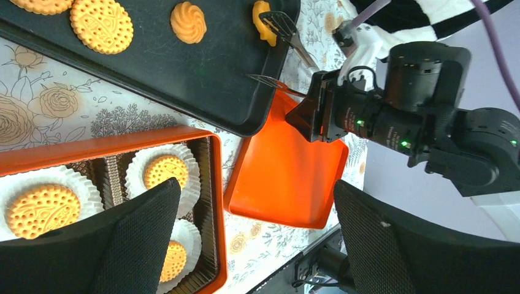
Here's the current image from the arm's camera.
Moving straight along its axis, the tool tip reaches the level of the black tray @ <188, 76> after 18.2 centimetres.
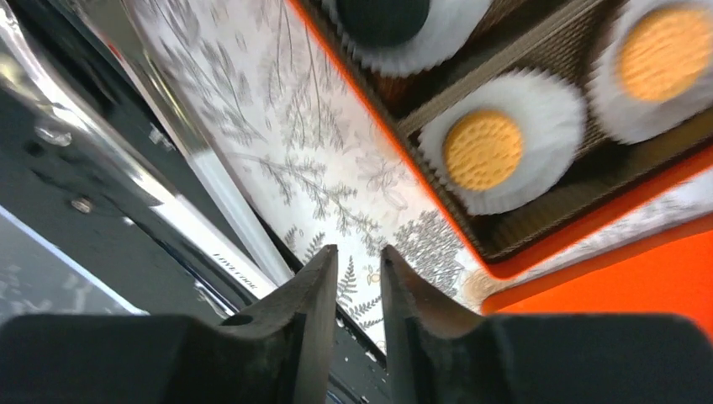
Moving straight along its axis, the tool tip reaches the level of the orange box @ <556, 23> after 8.5 centimetres.
